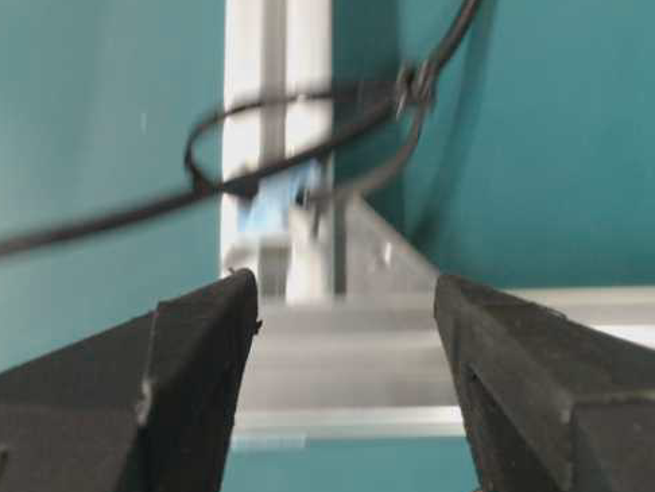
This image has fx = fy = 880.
Between the spot at pixel (634, 271) and the spot at pixel (492, 434), the one closer to the camera is the spot at pixel (492, 434).
The spot at pixel (276, 53) has a depth from the camera of 256 mm.
From the viewpoint of this photo, the spot at pixel (487, 270) is 251 mm away.
Measured from the camera, the spot at pixel (537, 139) is 265 mm away.
Seen from the camera, of the spot at pixel (307, 310) and the spot at pixel (182, 306) the further one is the spot at pixel (307, 310).
As the crow flies, the spot at pixel (276, 53) to the spot at pixel (492, 434) is 160 mm.
